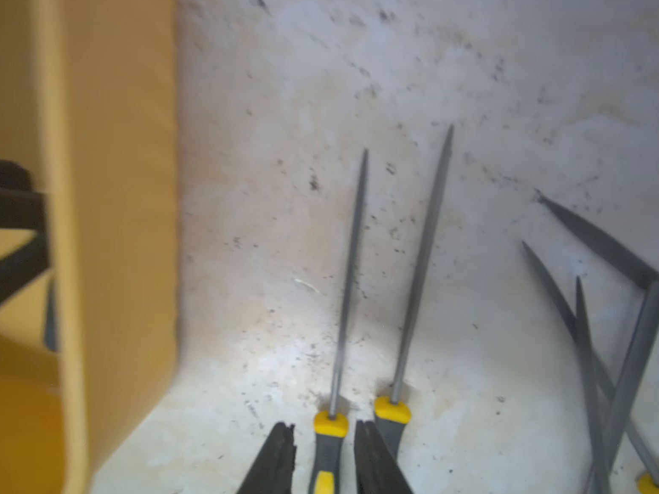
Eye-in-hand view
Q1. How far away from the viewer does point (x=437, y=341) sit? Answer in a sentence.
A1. I'd estimate 0.132 meters.

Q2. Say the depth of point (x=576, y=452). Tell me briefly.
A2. 0.130 meters or so.

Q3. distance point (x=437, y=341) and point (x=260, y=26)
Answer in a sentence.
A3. It comes to 0.151 meters.

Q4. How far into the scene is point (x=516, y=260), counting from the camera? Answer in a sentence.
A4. It's roughly 0.125 meters from the lens.

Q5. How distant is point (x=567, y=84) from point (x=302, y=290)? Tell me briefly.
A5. approx 0.134 meters

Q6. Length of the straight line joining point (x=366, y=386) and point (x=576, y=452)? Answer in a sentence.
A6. My estimate is 0.100 meters.

